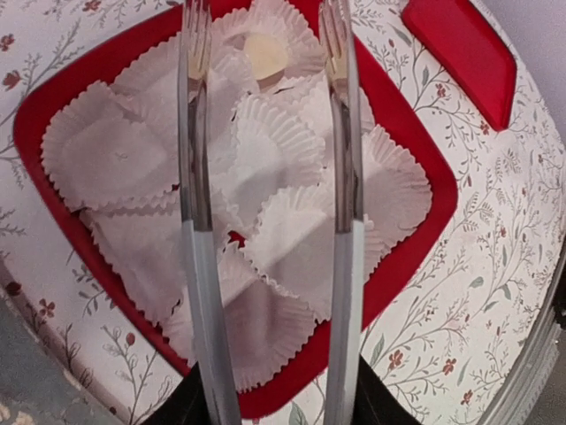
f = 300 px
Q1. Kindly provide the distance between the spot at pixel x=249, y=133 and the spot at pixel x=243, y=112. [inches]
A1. 0.5in

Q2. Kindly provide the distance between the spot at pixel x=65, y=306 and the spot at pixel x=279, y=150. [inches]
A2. 6.2in

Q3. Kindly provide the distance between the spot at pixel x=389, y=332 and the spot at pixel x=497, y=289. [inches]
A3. 6.1in

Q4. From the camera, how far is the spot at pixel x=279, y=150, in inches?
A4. 6.7in

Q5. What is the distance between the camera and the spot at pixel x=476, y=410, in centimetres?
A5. 23.1cm

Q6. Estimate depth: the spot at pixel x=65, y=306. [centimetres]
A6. 13.9cm

